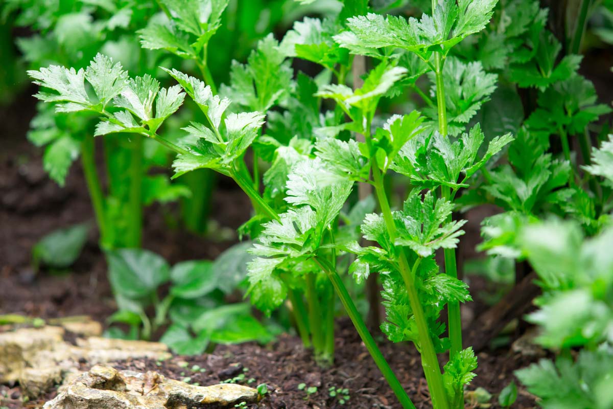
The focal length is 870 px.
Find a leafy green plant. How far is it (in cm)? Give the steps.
Pixel: (179, 301)
Endpoints: (109, 273), (270, 338)
Size in pixels = sqrt((270 - 109)^2 + (338 - 273)^2) = 174 px
Real size: about 16.2 cm
Depth = focal length * real size / size in pixels = 870 * 16.2 / 174 = 81.0 cm
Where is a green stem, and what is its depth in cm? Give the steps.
Pixel: (455, 304)
Endpoints: (445, 186), (454, 355)
Size in pixels = sqrt((454 - 445)^2 + (355 - 186)^2) = 169 px
Real size: about 11.2 cm
Depth = focal length * real size / size in pixels = 870 * 11.2 / 169 = 57.7 cm
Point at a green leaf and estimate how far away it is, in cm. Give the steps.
Pixel: (446, 158)
Endpoints: (391, 168), (512, 140)
Size in pixels = sqrt((512 - 391)^2 + (168 - 140)^2) = 124 px
Real size: about 7.9 cm
Depth = focal length * real size / size in pixels = 870 * 7.9 / 124 = 55.4 cm
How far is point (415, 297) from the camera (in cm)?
54.1
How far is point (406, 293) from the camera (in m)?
0.553
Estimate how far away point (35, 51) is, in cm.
81.0
